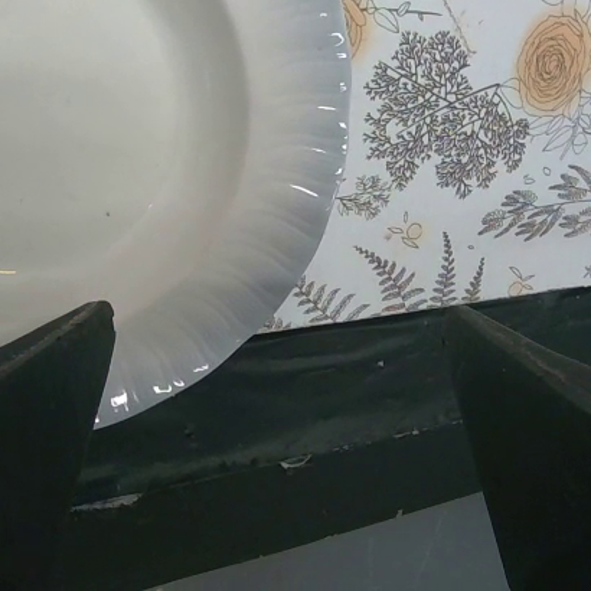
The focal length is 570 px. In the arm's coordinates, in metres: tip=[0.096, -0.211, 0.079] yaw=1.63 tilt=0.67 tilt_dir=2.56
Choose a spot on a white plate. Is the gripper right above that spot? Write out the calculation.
White plate: pixel (90, 94)
Going straight down, the gripper lands at: (239, 280)
Gap right in the image ≈ -0.035 m
Gap up in the image ≈ 0.054 m
Image right, in the arm's axes = (cos(yaw), sin(yaw)) = (cos(1.63), sin(1.63)) = (-0.059, 0.998)
Image up, in the arm's axes = (-sin(yaw), cos(yaw)) = (-0.998, -0.059)
Move = gap right * image right + gap up * image up = -0.035 * (-0.059, 0.998) + 0.054 * (-0.998, -0.059) = (-0.052, -0.038) m
Goal = tip + move = (0.096, -0.211) + (-0.052, -0.038) = (0.044, -0.249) m
Distance to move = sqrt((-0.052)^2 + (-0.038)^2) = 0.064 m
Lined up (within 0.02 m)? 0.064 >= 0.02, so no
